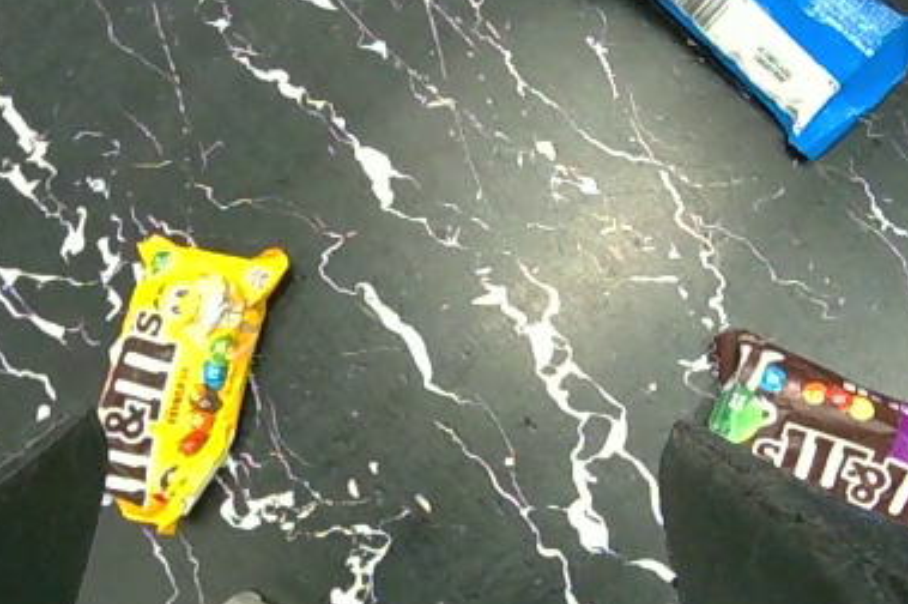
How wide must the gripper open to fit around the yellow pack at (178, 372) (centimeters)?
About 5.4 cm across.
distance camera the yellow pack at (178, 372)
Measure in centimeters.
Around 36.6 cm.
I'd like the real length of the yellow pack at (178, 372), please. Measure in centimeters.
I'd put the yellow pack at (178, 372) at 11.1 cm.
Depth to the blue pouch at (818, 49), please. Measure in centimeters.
Roughly 33.8 cm.
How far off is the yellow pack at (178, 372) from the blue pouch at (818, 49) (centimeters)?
Close to 26.7 cm.
